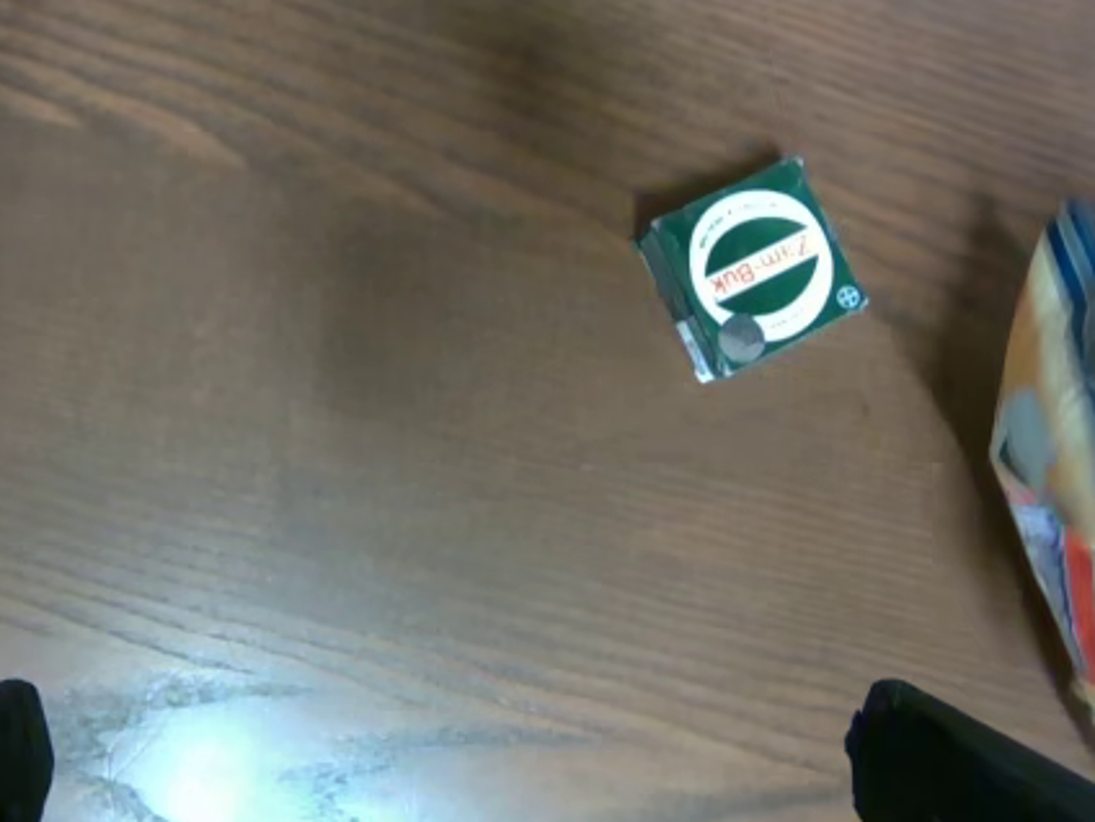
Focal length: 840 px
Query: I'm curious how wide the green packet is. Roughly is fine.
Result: Maybe 65 mm.
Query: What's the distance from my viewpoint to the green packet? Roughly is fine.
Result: I'd say 306 mm.
